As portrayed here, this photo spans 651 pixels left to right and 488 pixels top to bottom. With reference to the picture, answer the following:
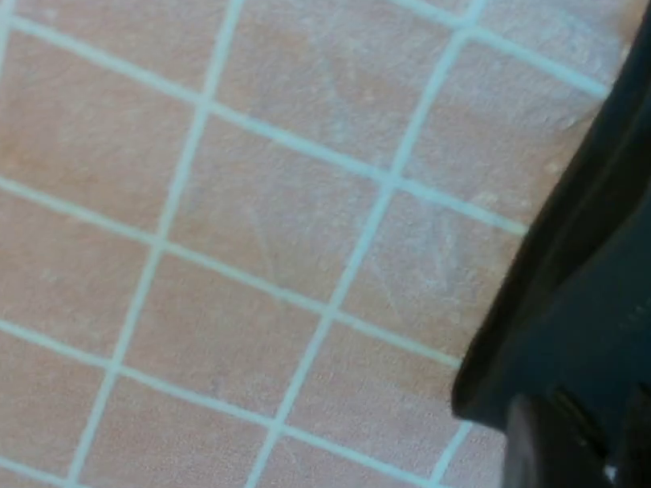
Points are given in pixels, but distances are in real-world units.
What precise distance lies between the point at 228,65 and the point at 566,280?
98 millimetres

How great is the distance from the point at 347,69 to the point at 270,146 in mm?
26

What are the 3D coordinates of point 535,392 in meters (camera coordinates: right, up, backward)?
(0.055, -0.039, -0.188)

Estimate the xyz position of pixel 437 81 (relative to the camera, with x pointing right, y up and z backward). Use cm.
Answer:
(2.7, 3.9, -17.5)

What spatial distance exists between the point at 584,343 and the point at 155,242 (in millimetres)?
113

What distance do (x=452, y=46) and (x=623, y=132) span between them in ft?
0.149

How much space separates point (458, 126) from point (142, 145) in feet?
0.257

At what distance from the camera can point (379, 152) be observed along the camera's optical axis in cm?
18.1

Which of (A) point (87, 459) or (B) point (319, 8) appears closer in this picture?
(B) point (319, 8)

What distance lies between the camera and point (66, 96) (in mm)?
179

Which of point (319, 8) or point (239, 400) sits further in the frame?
point (239, 400)

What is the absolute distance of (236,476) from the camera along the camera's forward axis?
211mm

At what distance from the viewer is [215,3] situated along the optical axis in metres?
0.171

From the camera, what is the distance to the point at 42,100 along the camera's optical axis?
179 mm

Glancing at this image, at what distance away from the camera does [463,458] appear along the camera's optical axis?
0.207 meters

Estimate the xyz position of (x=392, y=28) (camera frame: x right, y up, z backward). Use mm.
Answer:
(16, 50, -172)

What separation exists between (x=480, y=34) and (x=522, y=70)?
13 mm

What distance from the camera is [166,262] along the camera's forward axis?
191mm

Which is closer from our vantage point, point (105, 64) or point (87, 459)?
point (105, 64)

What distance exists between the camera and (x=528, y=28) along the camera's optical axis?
6.73 inches

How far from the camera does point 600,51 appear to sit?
17.2 cm
